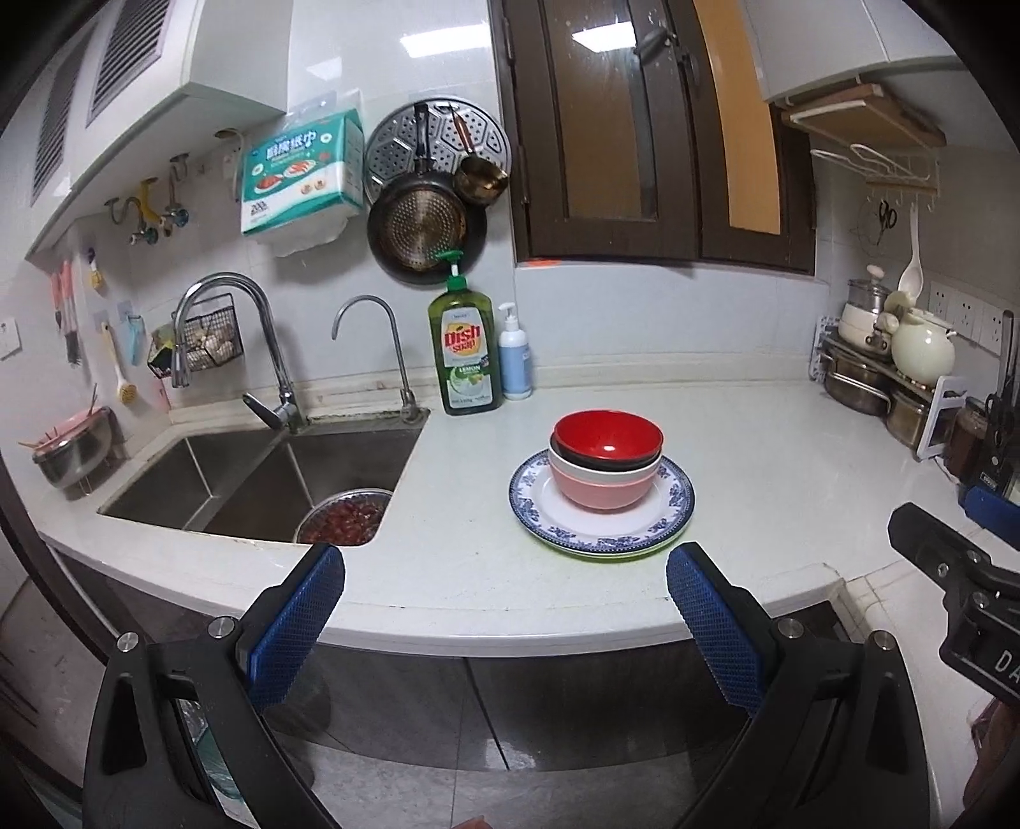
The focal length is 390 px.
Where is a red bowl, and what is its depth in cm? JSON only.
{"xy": [604, 435], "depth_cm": 45.9}
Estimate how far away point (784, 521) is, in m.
0.377
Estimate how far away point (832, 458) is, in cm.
46.7
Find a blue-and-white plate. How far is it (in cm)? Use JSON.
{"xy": [635, 530], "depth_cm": 38.4}
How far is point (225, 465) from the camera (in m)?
0.845
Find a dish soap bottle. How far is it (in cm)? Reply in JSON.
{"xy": [462, 323], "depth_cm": 62.8}
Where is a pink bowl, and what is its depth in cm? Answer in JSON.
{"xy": [597, 496], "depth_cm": 39.0}
